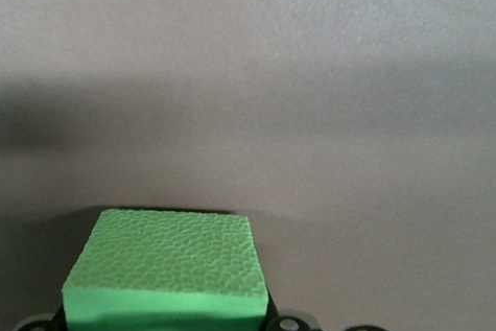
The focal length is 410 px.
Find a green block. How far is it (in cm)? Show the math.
Location: (166, 288)
Edge pixels: (63, 298), (267, 298)
Size in pixels = 267 - 63 = 204 px
Physical size ≈ 5.7 cm
Distance from the camera = focal length × physical size / size in pixels = 410 × 5.7 / 204 = 11.5 cm
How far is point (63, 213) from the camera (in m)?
0.175
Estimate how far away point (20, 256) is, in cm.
17.8
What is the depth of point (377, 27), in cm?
16.3
